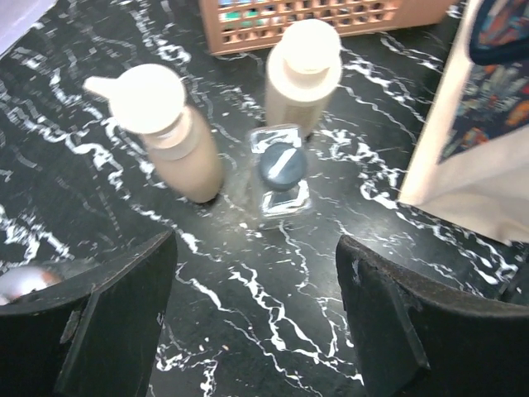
### How about the white cap near column 311, row 45, does it exceed 100mm across?
no

### Distance of the tan bottle near column 303, row 64 from the lens in mm?
268mm

### What's the range from the camera to the white cap near column 311, row 45 in mm?
269mm

